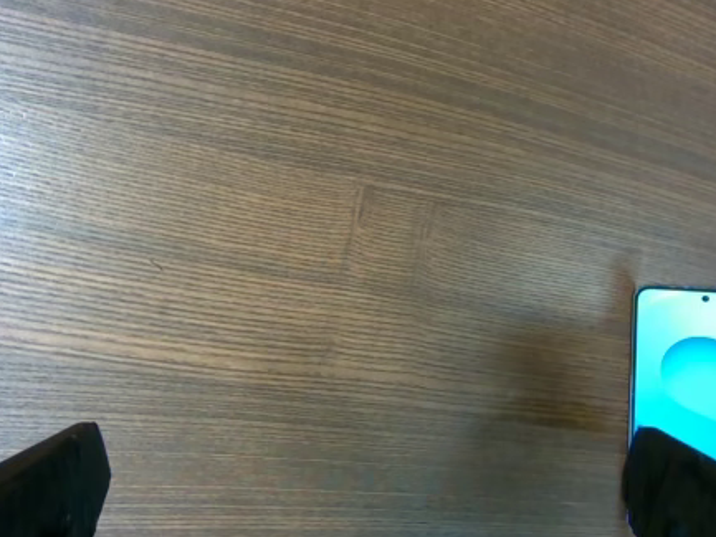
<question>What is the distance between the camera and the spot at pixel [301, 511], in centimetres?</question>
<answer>25.9</answer>
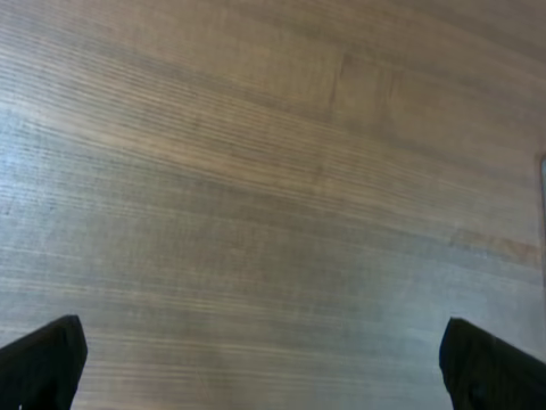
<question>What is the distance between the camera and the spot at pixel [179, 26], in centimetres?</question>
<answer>20.7</answer>
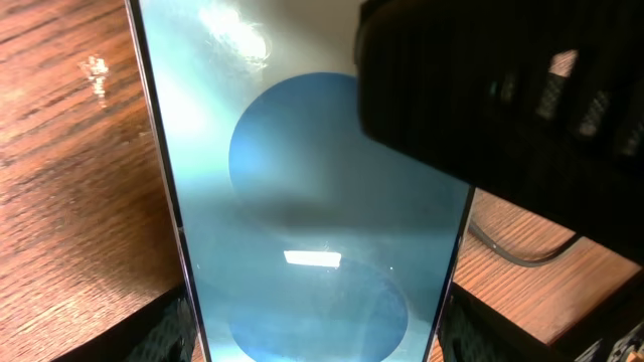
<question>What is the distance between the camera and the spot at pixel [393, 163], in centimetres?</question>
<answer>7.1</answer>
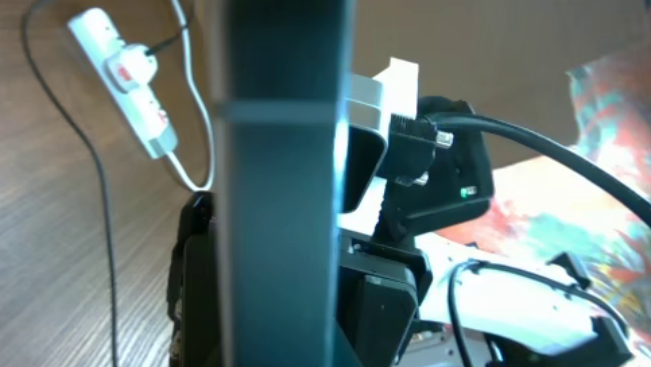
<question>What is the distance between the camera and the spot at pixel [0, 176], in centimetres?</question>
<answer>35.7</answer>
